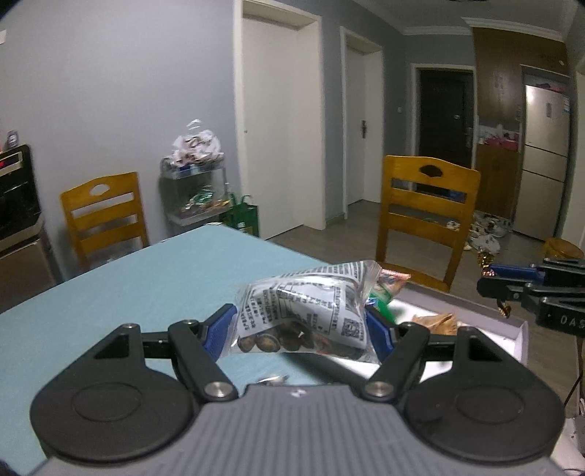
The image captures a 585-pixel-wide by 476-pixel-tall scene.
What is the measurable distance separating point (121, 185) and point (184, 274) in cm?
92.4

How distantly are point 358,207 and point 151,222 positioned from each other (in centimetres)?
248.1

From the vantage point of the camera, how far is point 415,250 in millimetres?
2207

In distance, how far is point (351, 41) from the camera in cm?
232.8

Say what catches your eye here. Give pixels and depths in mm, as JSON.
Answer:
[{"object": "grey tray", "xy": [475, 311], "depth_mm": 322}, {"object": "crumpled brown wrapper", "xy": [435, 322], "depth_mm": 305}, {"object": "green packet", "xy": [380, 298], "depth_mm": 327}, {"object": "table", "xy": [128, 293], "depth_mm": 446}]

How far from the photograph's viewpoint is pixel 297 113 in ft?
7.444

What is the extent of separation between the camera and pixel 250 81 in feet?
5.794

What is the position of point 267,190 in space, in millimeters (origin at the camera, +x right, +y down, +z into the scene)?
(-255, -460, 2256)

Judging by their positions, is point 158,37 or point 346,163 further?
point 346,163

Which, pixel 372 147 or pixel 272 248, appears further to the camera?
pixel 372 147

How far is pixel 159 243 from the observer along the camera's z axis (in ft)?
2.124

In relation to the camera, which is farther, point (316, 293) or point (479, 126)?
point (479, 126)

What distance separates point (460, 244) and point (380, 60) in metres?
2.897

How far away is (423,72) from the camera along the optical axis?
9.935 ft

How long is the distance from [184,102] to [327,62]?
1442mm

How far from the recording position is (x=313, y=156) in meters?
2.376

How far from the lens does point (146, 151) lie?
4.202 feet

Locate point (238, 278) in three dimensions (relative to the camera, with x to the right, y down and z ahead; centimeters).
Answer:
(-11.0, 6.3, 49.8)
